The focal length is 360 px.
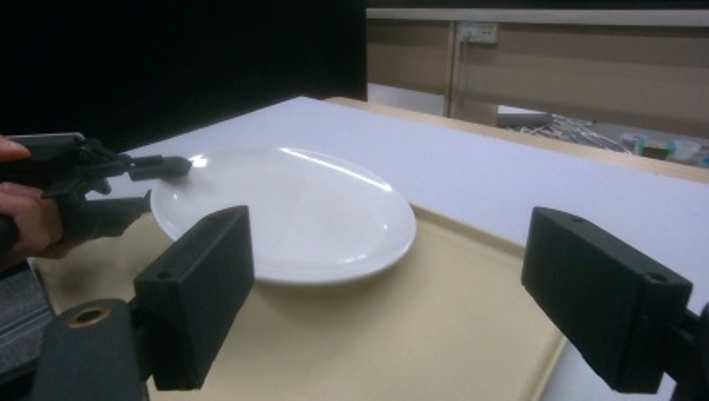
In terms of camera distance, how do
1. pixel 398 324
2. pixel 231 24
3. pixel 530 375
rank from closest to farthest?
pixel 530 375 → pixel 398 324 → pixel 231 24

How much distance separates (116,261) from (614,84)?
113.7 centimetres

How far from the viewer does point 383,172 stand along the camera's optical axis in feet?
1.410

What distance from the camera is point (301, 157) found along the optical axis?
379mm

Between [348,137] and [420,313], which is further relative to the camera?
[348,137]

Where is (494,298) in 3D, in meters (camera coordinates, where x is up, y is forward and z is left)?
(-0.068, 0.256, -0.100)

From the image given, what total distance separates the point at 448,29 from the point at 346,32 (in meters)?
0.324

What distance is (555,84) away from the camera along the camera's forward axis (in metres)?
1.015

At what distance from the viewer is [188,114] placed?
0.778 meters

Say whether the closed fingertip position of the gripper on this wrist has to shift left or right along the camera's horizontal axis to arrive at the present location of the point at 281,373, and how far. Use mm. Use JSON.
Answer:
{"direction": "left", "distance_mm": 52}

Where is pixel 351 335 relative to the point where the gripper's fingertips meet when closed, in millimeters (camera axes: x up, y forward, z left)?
(-79, 125, 10)

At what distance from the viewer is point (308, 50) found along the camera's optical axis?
96.7 cm

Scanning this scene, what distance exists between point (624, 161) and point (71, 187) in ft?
1.942

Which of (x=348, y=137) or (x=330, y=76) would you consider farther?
(x=330, y=76)

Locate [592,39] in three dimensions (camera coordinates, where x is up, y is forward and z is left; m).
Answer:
(0.414, 0.916, -0.610)

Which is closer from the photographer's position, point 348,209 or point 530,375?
point 530,375

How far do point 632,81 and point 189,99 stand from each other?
1.066m

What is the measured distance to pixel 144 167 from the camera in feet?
0.890

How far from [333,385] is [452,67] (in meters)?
1.133

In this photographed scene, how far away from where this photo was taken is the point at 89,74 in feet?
2.157

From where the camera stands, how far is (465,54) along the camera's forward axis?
112.5cm

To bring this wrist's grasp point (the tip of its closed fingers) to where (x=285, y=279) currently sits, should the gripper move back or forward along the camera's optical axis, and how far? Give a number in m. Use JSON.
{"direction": "forward", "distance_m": 0.113}

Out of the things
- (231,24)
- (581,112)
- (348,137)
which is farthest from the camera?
(581,112)

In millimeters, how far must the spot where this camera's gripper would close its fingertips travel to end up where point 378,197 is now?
233

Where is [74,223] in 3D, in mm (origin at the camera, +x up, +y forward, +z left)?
(-16, 269, 208)

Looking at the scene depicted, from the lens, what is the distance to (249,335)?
0.788 feet
